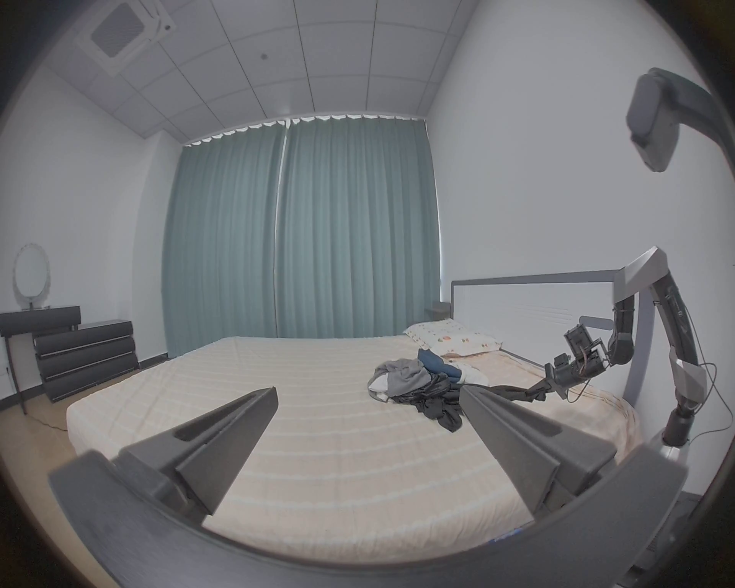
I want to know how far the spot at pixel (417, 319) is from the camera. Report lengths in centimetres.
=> ~199.2 centimetres
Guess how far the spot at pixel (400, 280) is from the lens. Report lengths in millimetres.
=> ~1960 millimetres
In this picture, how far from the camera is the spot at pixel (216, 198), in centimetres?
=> ~179.6 centimetres
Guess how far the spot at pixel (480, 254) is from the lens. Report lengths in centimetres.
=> ~125.7 centimetres
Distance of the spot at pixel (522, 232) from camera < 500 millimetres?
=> No
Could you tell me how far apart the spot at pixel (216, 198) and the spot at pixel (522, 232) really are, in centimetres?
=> ~280.8 centimetres
